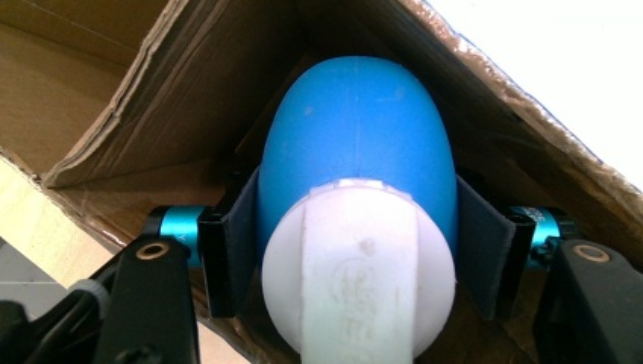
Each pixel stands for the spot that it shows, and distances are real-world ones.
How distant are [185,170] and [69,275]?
0.233m

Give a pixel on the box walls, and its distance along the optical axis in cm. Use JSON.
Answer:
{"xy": [153, 99], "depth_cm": 9.3}

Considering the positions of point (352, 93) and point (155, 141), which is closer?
point (352, 93)

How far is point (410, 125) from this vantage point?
0.084m

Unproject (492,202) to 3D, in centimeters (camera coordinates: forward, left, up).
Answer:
(8.2, -4.3, -0.5)

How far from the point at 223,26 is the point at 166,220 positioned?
0.207ft

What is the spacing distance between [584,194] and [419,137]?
48mm

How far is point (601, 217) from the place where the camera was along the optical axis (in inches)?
3.26

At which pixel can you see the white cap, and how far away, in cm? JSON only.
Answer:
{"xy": [360, 273], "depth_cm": 5.7}

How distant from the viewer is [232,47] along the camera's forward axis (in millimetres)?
120

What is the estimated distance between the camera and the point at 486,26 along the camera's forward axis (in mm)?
224

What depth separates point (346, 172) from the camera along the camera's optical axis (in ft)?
0.249

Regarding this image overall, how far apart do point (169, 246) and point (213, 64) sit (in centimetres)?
7.1

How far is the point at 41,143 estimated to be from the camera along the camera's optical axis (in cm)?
9.9

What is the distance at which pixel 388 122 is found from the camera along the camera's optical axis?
83 millimetres

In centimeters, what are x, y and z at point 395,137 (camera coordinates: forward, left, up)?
(8.1, -1.8, 1.1)

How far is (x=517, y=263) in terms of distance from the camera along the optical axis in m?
0.075

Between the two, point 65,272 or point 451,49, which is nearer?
point 451,49
